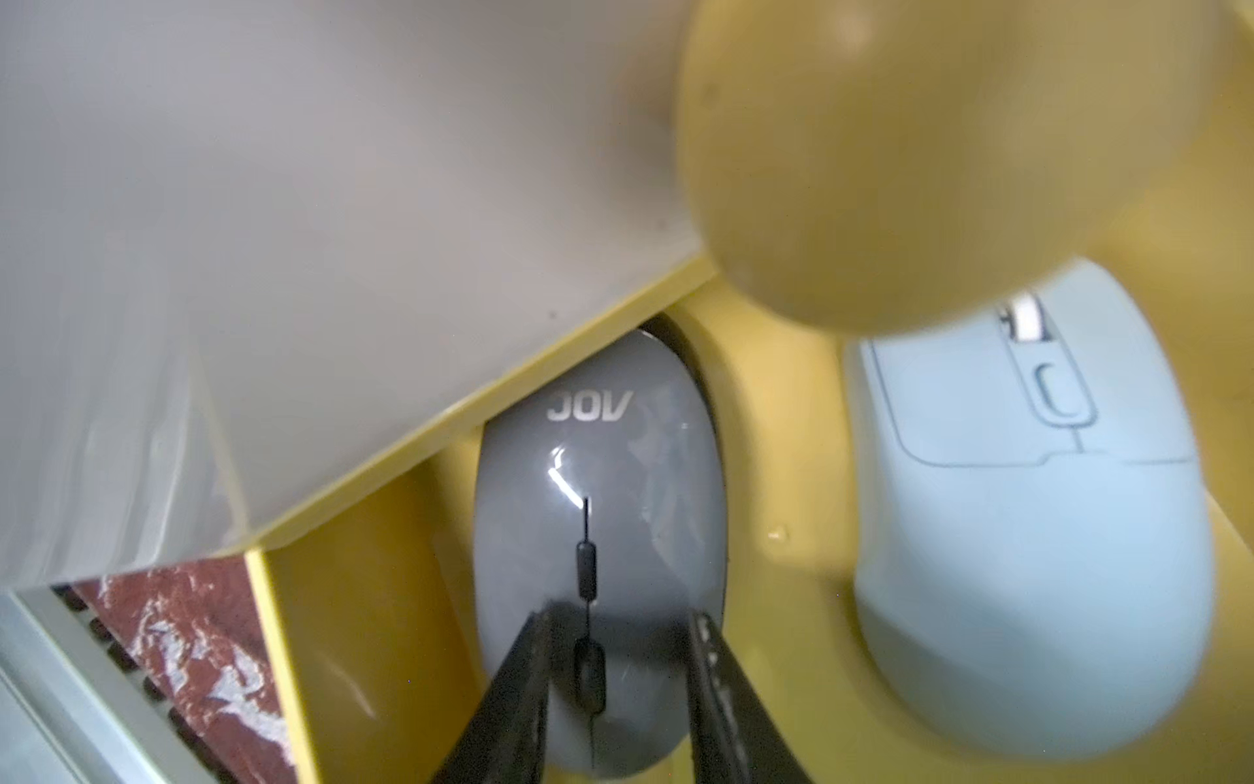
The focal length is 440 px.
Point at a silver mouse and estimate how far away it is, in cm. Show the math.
Position in the image: (598, 491)
Endpoints: (474, 553), (726, 553)
Apparent size = 726 − 474 = 252 px
True size ≈ 5.5 cm
Distance = focal length × true size ÷ apparent size = 440 × 5.5 ÷ 252 = 9.6 cm
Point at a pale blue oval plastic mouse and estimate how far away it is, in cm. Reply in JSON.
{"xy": [1034, 583], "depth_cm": 8.4}
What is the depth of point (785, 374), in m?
0.13
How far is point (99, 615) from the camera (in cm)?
15.5
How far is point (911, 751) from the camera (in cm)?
11.0
